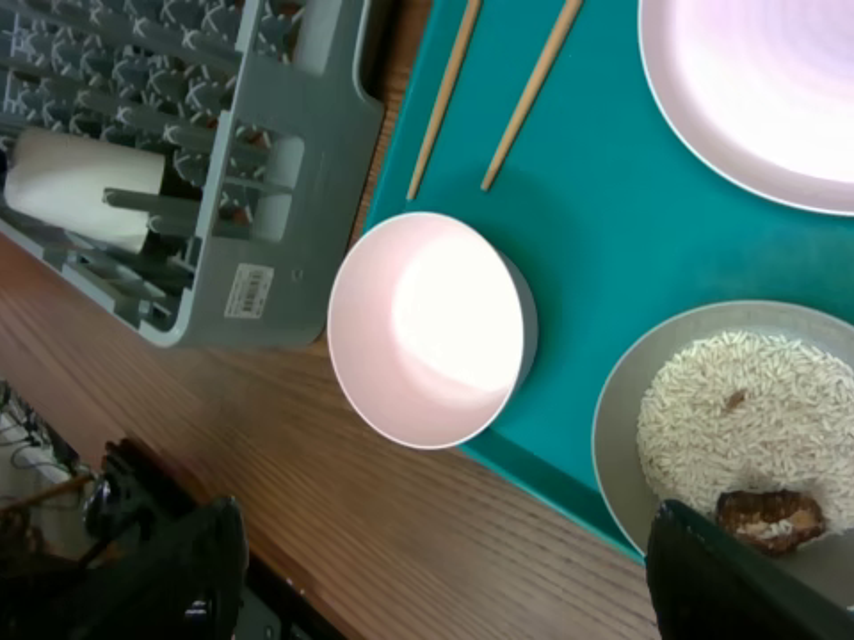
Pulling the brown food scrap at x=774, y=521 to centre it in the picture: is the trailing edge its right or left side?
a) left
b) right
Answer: b
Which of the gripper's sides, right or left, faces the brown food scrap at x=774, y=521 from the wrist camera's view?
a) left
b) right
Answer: b
